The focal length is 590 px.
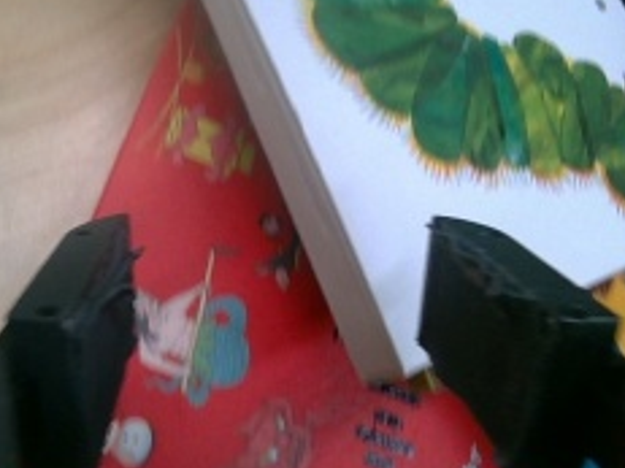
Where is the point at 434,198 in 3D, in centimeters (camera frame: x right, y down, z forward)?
(2.8, -0.8, 14.5)

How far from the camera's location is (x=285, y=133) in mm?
140

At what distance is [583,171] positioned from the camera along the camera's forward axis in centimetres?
16.7

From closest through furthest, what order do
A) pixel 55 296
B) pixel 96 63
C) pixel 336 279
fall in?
1. pixel 55 296
2. pixel 336 279
3. pixel 96 63

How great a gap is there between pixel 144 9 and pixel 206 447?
4.94 inches

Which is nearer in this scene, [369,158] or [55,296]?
[55,296]

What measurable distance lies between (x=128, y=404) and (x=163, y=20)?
11.2 cm

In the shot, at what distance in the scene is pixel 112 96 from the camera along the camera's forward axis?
0.522 feet

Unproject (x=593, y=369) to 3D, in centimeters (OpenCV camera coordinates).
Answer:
(3.3, 1.6, 7.5)

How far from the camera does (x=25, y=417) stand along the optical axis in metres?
0.068

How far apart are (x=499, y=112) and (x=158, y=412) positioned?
0.375 feet

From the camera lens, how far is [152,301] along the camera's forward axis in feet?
0.451

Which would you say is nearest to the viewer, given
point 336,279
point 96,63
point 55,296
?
point 55,296

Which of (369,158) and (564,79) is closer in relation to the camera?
(369,158)

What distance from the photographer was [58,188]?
0.476ft

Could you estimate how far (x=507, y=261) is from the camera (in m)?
0.088

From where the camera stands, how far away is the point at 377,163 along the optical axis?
14.1 cm

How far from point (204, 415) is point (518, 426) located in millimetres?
79

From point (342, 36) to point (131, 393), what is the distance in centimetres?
10.0

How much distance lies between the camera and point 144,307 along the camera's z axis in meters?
0.136

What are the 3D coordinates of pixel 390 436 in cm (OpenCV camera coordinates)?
(2.0, 5.3, 15.7)

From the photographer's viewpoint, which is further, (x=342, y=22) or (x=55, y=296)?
(x=342, y=22)

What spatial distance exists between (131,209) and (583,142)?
0.121 m
